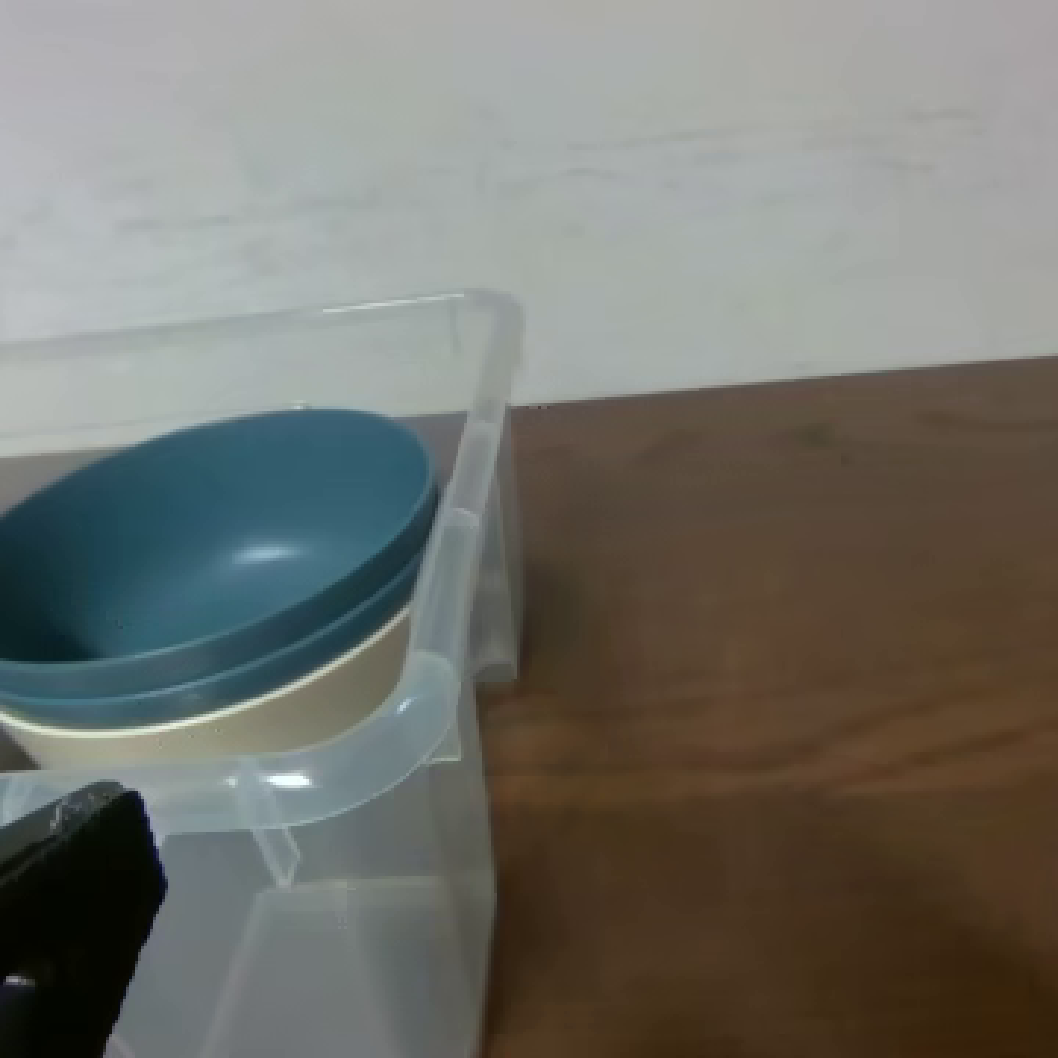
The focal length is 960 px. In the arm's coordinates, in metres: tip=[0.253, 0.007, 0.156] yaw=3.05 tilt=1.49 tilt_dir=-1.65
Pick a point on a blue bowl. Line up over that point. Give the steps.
Blue bowl: pixel (183, 556)
Spot straight below the gripper: below the image
Gap right in the image ≈ -0.184 m
Gap up in the image ≈ 0.259 m
Image right, in the arm's axes = (cos(yaw), sin(yaw)) = (cos(3.05), sin(3.05)) = (-0.996, 0.091)
Image up, in the arm's axes = (-sin(yaw), cos(yaw)) = (-0.091, -0.996)
Move = gap right * image right + gap up * image up = -0.184 * (-0.996, 0.091) + 0.259 * (-0.091, -0.996) = (0.160, -0.275) m
Goal = tip + move = (0.253, 0.007) + (0.160, -0.275) = (0.413, -0.268) m
Distance to move = sqrt(0.160^2 + (-0.275)^2) = 0.318 m
Lined up before the move (within 0.02 m)? 0.318 >= 0.02, so no
